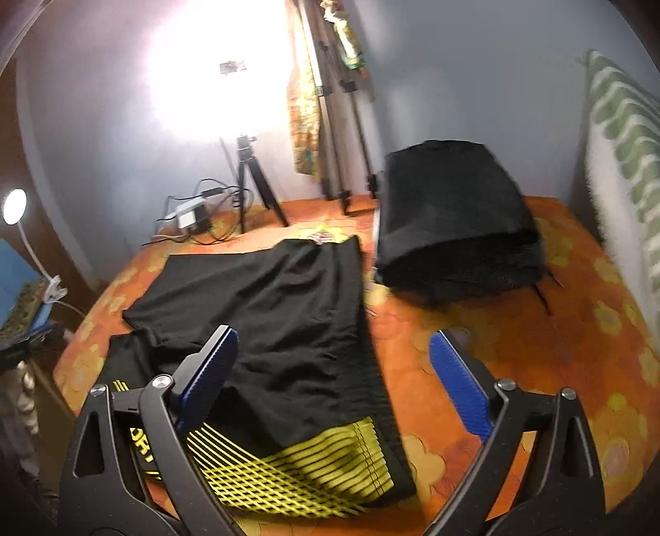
Prompt: Is point (533, 302) nearer the camera than point (537, 175), or is it the reverse? Reply in plain English.
Response: Point (533, 302) is the nearer one.

Prompt: Report the depth value at point (149, 349). Reply in plain English.
Response: 26.7 centimeters or so.

Prompt: closest to cam between point (427, 230) and point (203, 271)? Reply in plain English.
Response: point (427, 230)

Prompt: Tell me the distance from the camera to point (368, 71). Reply in plain English.
Response: I'd estimate 39.6 centimeters.

